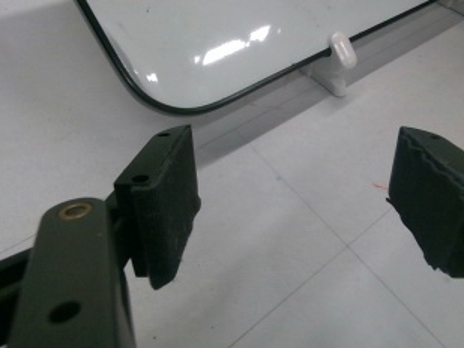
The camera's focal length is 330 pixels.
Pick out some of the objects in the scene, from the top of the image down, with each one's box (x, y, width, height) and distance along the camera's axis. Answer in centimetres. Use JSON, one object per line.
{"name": "glass panel", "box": [78, 0, 347, 112], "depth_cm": 15.4}
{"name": "white plastic clip", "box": [306, 33, 51, 65], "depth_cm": 20.4}

